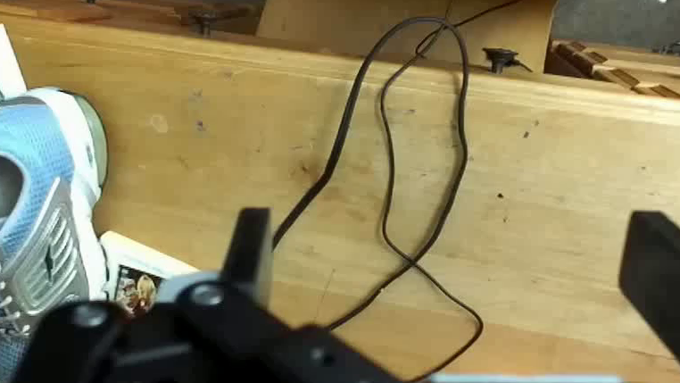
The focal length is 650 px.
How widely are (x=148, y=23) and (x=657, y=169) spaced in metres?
0.435

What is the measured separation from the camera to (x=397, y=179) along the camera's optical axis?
515 mm

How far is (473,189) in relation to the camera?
19.94 inches

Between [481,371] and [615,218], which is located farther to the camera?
[481,371]

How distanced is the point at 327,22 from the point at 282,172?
334 mm

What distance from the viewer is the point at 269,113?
1.701 ft

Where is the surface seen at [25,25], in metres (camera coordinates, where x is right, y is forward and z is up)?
(-0.263, 0.534, 0.139)

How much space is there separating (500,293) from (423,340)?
7.7 centimetres

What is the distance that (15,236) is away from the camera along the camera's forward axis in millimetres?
473

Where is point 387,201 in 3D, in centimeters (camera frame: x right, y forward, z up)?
(3.8, 52.2, -0.7)

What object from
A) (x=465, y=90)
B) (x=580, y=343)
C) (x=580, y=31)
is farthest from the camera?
(x=580, y=31)

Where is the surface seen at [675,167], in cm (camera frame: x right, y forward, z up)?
(23.9, 47.5, 1.8)

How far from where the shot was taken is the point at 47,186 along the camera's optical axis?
48.5 cm

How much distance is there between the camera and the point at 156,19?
65.0 centimetres

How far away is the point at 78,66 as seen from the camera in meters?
0.536

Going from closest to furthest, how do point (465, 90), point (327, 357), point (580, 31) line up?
point (327, 357), point (465, 90), point (580, 31)

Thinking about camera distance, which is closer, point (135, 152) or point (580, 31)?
point (135, 152)

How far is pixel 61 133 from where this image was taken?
1.622 ft

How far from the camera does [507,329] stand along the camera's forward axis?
538 millimetres

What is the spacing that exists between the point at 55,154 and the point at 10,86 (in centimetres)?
10.0

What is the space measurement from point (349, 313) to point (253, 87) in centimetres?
20.5

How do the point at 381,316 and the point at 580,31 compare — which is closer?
the point at 381,316

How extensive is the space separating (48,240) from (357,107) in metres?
0.258
